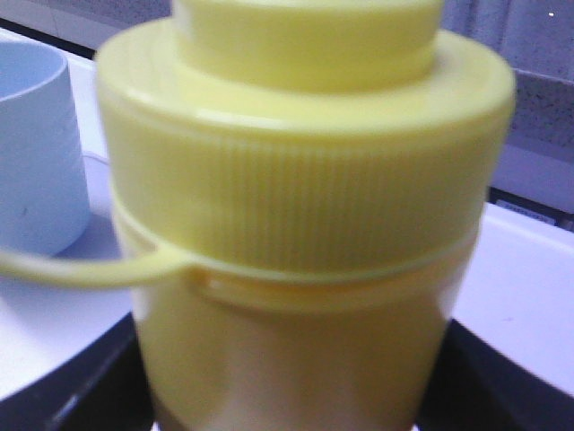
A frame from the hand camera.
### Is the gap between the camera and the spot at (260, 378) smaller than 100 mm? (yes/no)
yes

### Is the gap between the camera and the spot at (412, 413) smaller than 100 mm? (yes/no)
yes

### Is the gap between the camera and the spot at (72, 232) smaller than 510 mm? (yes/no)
yes

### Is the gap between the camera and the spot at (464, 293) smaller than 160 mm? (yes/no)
no

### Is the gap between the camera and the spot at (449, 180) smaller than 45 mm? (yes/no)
no

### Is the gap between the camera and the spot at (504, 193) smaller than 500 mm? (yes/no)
yes

